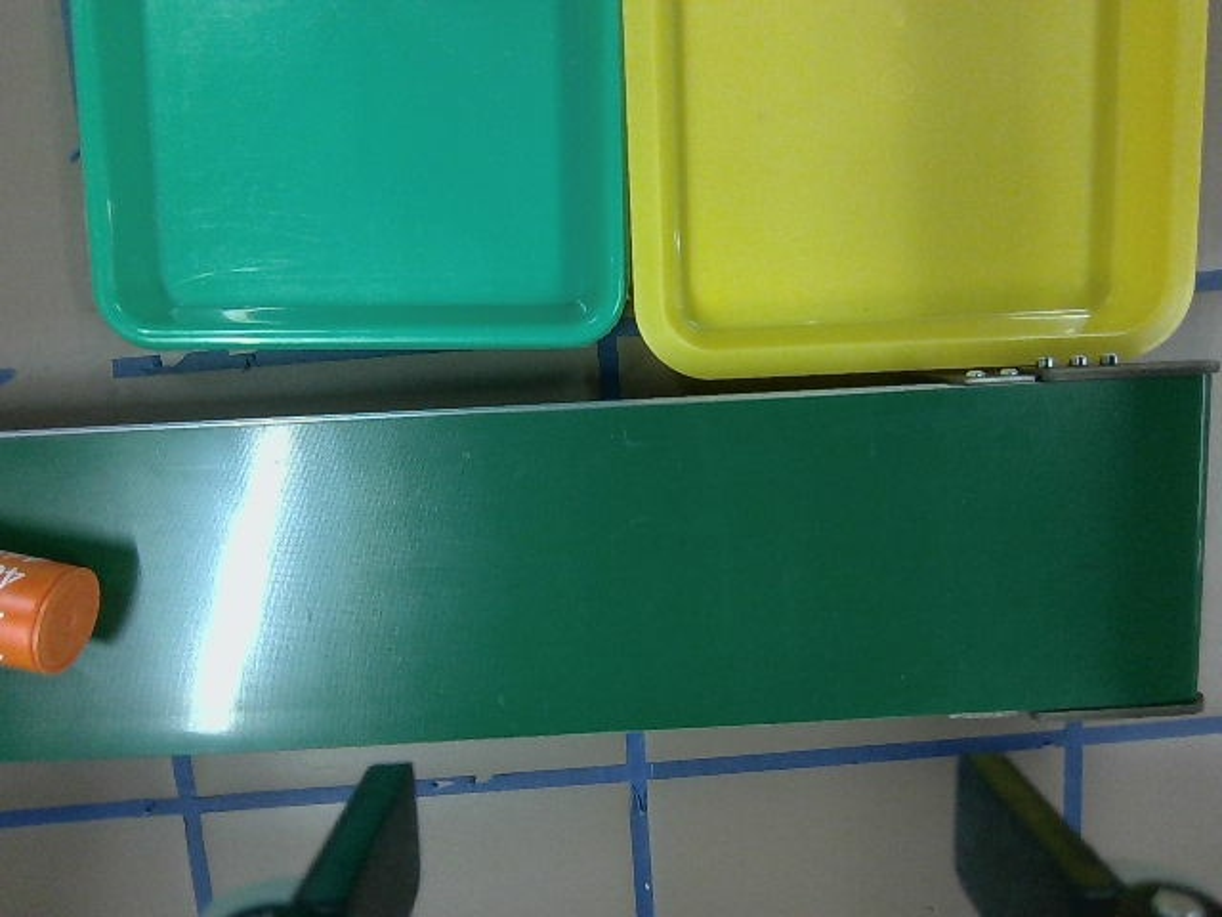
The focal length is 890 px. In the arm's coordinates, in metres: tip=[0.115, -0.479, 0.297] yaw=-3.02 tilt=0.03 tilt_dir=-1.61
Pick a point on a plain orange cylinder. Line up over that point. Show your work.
Plain orange cylinder: at (48, 600)
Spot straight below the gripper: (641, 544)
Offset right in the picture ≈ -0.249 m
Offset up in the picture ≈ -0.013 m
Picture right, in the arm's axes = (cos(yaw), sin(yaw)) = (cos(-3.02), sin(-3.02)) = (-0.993, -0.121)
Picture up, in the arm's axes = (-sin(yaw), cos(yaw)) = (0.121, -0.993)
Move = offset right × picture right + offset up × picture up = -0.249 × (-0.993, -0.121) + (-0.013) × (0.121, -0.993) = (0.246, 0.043) m
New position = tip + move = (0.115, -0.479) + (0.246, 0.043) = (0.361, -0.436) m
Length of the move = √(0.246² + 0.043²) = 0.250 m
Lined up before moving (within 0.02 m)? 0.250 ≥ 0.02, so no
